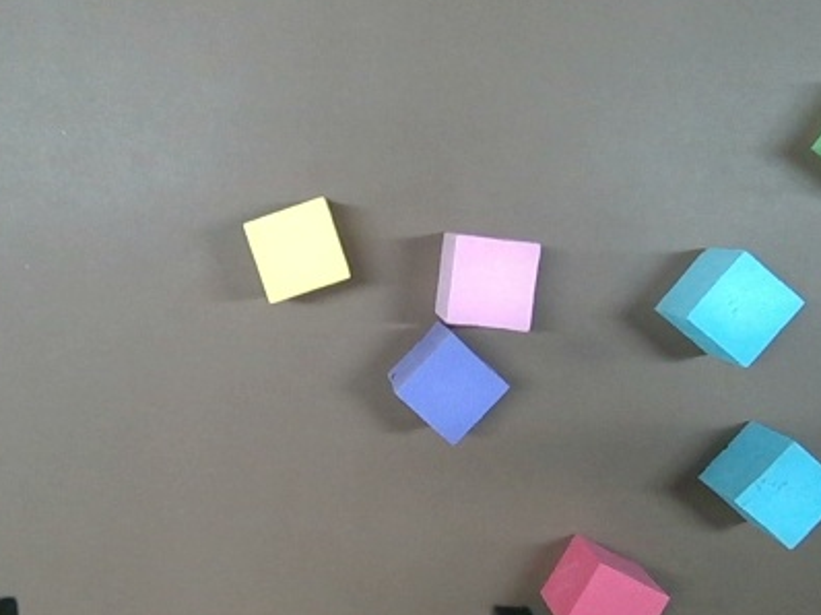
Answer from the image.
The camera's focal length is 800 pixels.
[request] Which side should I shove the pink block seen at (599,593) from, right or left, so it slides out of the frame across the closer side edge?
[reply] Left
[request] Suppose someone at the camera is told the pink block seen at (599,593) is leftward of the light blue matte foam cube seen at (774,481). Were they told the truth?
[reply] Yes
